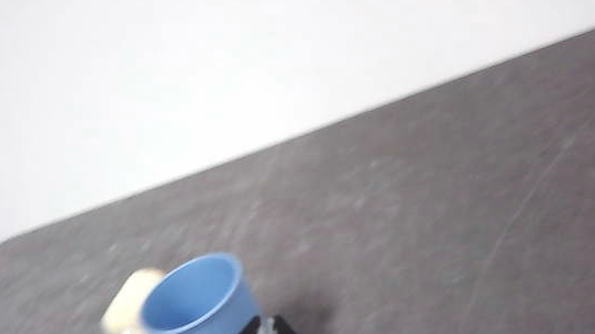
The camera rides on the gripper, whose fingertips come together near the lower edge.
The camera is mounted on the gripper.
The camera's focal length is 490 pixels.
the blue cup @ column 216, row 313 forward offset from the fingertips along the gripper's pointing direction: 16 cm
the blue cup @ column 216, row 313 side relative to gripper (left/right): Left
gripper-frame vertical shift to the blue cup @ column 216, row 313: 9 cm down
